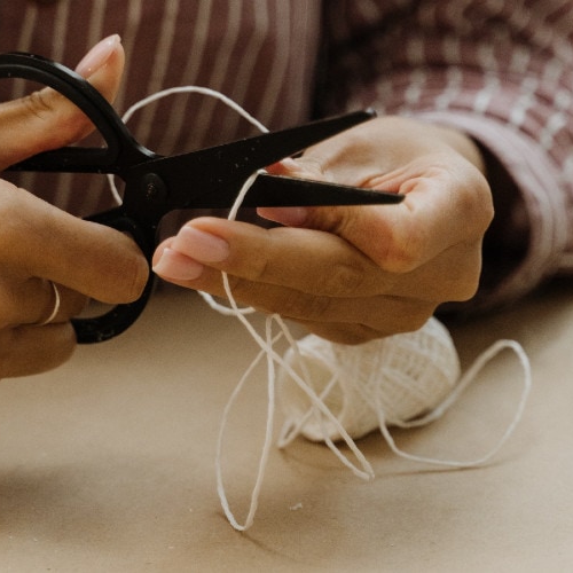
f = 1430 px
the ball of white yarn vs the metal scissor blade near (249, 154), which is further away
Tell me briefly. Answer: the ball of white yarn
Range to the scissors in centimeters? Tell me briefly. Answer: Approximately 48.6cm.
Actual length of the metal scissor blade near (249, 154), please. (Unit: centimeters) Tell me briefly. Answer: Around 7.1cm, longest side.
